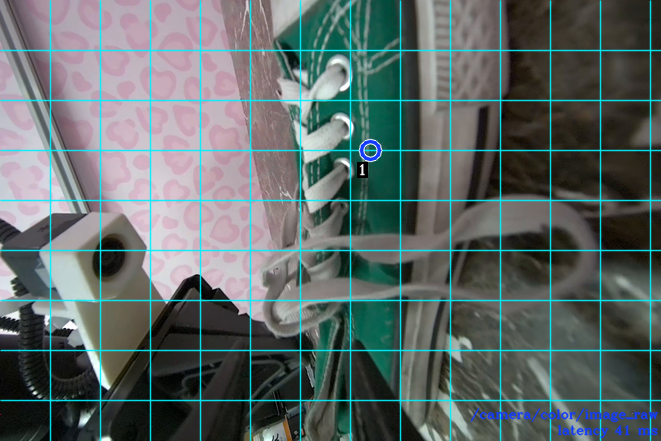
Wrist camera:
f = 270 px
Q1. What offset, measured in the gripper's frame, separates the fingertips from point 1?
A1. 1.0 inches to the right, 2.5 inches up, 1.0 inches forward

